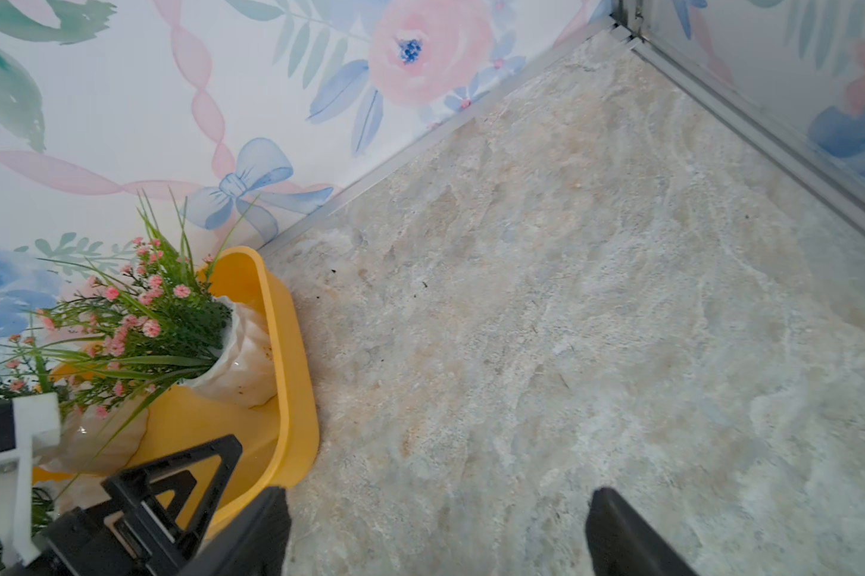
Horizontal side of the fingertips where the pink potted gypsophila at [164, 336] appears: left
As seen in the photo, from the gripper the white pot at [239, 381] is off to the left.
